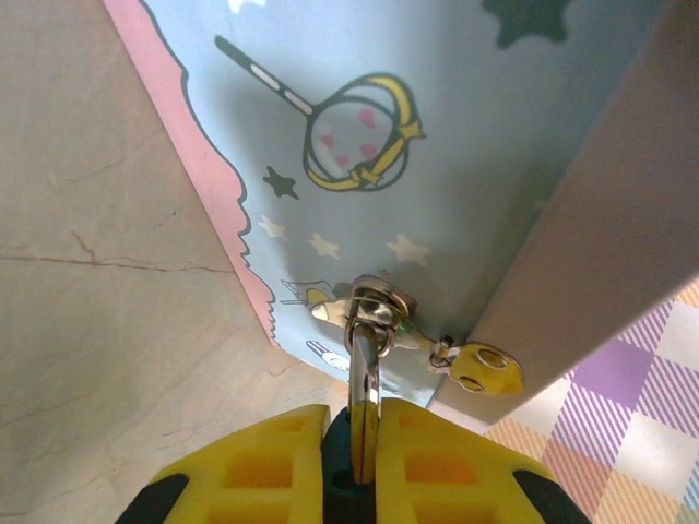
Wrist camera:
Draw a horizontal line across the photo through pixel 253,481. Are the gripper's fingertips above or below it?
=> Above
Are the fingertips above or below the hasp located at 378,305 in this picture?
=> Below
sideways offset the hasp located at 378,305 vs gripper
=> 0.6 centimetres to the right
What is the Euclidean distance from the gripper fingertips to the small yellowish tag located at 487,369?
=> About 3.3 centimetres
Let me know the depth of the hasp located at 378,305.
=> About 7.8 centimetres
